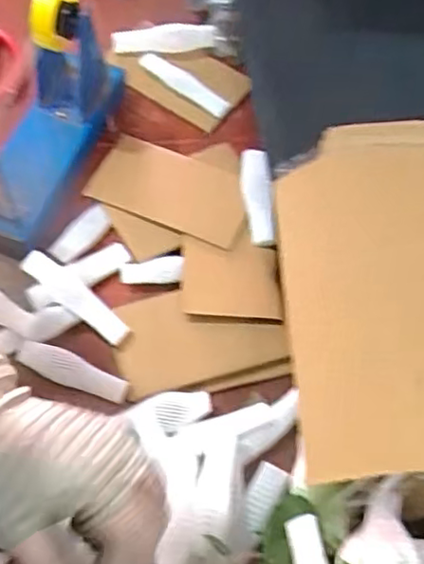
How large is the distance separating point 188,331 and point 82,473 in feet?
0.762

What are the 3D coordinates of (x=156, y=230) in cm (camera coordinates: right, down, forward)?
(-4.9, -4.3, 54.8)

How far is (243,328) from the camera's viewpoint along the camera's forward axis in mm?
500

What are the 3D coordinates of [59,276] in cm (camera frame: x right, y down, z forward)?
(-12.2, -0.4, 50.3)

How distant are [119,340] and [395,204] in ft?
0.763

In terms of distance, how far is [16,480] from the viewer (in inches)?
11.02

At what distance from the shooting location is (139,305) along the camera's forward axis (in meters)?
0.509

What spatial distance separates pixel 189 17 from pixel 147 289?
0.297 metres

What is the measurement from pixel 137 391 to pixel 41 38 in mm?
290

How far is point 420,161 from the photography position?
44.6cm

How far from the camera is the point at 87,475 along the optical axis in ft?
0.908

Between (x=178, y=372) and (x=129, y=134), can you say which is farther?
(x=129, y=134)

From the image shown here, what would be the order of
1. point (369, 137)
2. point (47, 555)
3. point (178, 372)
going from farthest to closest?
point (178, 372) > point (369, 137) > point (47, 555)

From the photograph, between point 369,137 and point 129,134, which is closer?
point 369,137

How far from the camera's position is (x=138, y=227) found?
549 millimetres

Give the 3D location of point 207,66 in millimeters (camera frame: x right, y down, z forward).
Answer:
(-5, -209, 641)

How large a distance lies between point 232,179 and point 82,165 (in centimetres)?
13.3

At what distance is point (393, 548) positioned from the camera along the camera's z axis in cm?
33.8

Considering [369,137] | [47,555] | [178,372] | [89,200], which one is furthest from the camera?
[89,200]

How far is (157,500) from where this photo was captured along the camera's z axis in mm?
298

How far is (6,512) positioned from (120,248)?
0.961ft

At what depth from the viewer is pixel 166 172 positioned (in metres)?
0.578

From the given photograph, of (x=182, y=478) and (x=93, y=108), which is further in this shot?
(x=93, y=108)
